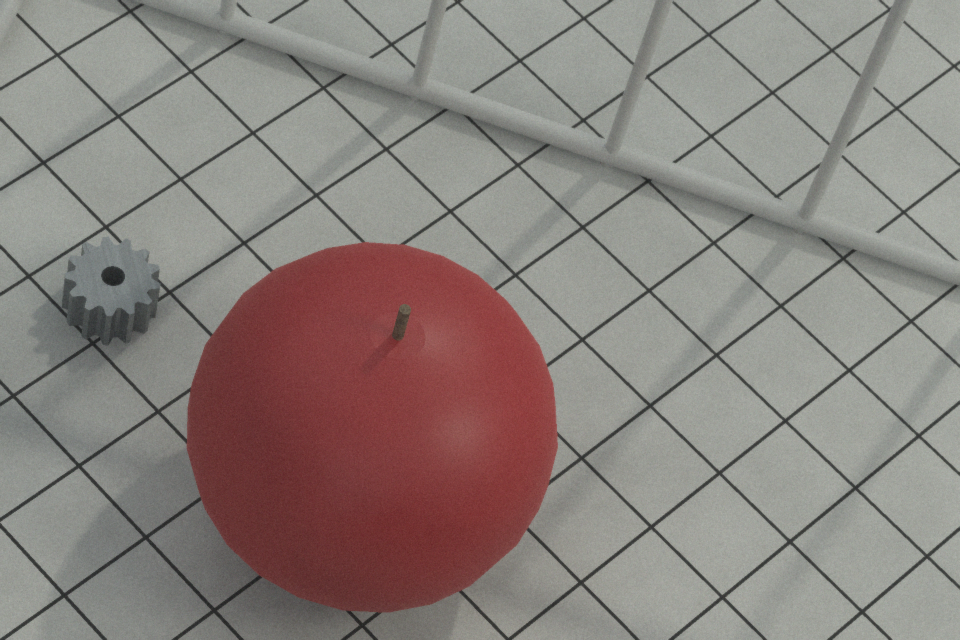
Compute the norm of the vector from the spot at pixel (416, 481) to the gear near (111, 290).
4.4 inches

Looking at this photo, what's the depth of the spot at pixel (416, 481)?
24.5 inches

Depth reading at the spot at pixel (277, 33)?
29.7 inches

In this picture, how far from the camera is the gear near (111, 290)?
27.4 inches

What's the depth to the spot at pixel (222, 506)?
25.1 inches

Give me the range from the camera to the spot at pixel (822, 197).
29.3 inches

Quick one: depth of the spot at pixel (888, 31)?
27.1 inches

